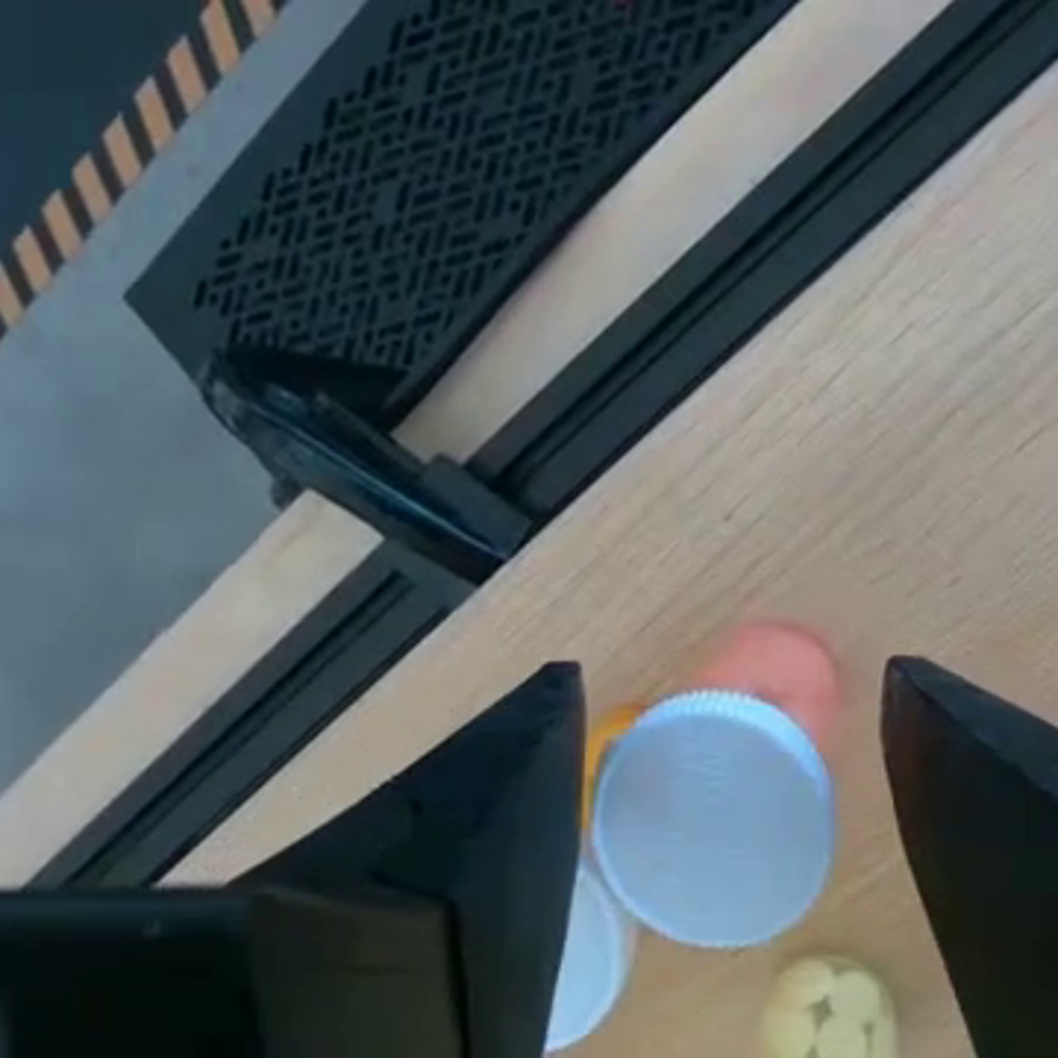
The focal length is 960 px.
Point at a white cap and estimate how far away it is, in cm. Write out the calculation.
Location: (709, 827)
Endpoints: (712, 692), (712, 947)
Span in the image = 947 - 692 = 255 px
True span ≈ 2.7 cm
Depth = focal length · true span / span in the image = 960 · 2.7 / 255 = 10.2 cm
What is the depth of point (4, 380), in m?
1.314
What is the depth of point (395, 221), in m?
0.513
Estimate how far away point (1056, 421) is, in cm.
14.6
